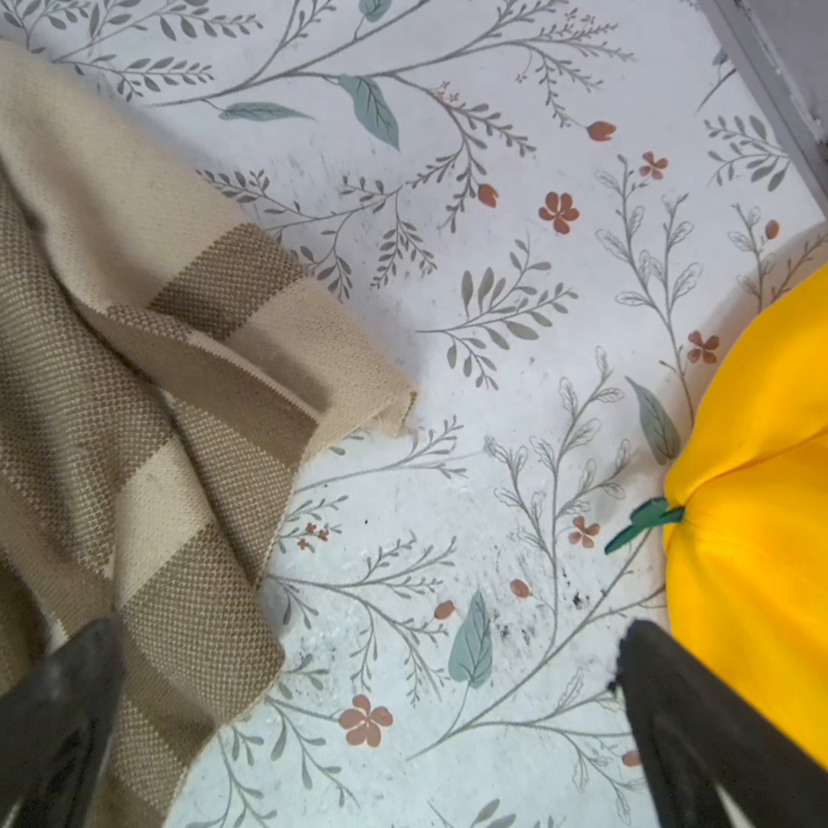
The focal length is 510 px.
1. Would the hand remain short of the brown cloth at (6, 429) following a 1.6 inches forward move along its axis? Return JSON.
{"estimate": true}
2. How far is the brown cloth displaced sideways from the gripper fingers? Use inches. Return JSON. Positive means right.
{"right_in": -5.0}
